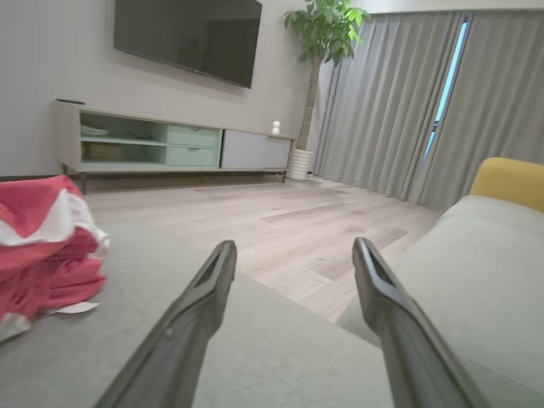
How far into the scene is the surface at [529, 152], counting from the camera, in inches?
Around 101.4 inches.

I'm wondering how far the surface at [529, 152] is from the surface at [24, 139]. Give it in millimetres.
Somewhere around 4008 millimetres.

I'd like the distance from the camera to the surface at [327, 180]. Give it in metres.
I'd say 3.834 metres.

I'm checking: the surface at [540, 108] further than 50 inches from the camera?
yes

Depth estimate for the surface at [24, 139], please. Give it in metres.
It's about 1.786 metres away.

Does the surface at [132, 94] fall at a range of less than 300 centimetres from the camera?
yes

